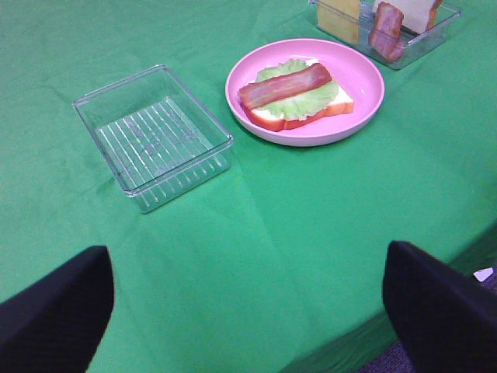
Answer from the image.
Tell me the distance from the viewpoint to the bacon near column 254, row 95. [inches]
approx. 20.2 in
Please estimate the real-world length of the bacon near column 254, row 95, taking its longest visible dimension. [inches]
approx. 4.9 in
How far away from the viewer does the plate near column 351, row 69 sit? [inches]
approx. 21.9 in
Give me the depth of the cheese near column 342, row 26. [inches]
approx. 24.0 in
